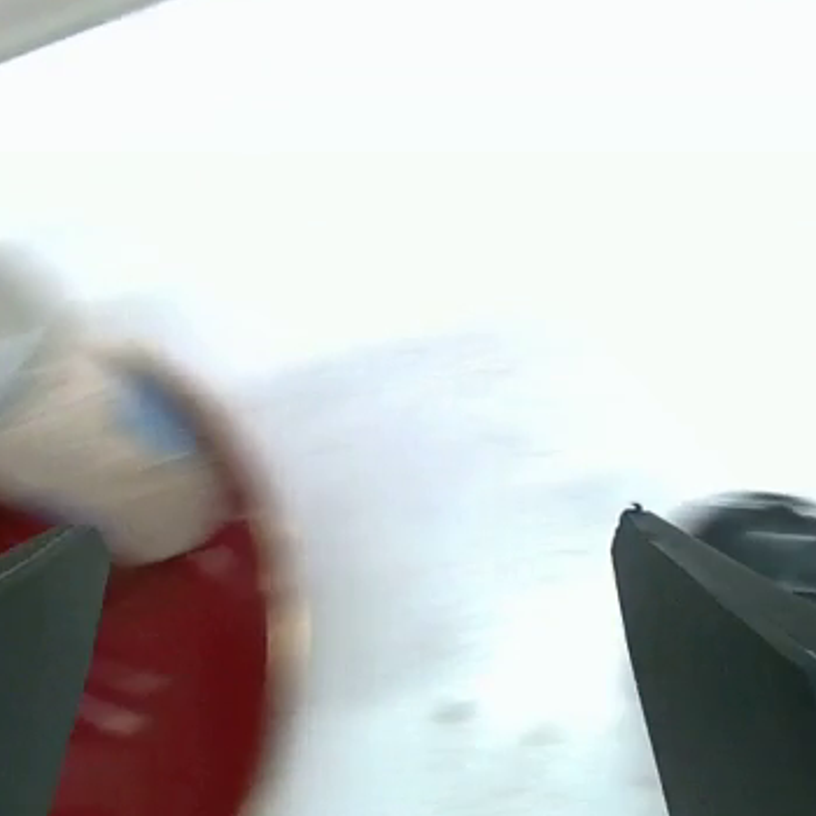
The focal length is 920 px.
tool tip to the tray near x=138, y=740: 24.8 cm.
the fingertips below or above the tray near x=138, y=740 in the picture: Above.
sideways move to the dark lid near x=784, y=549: Right: 9.9 cm.
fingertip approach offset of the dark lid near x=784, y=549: 3.3 cm.
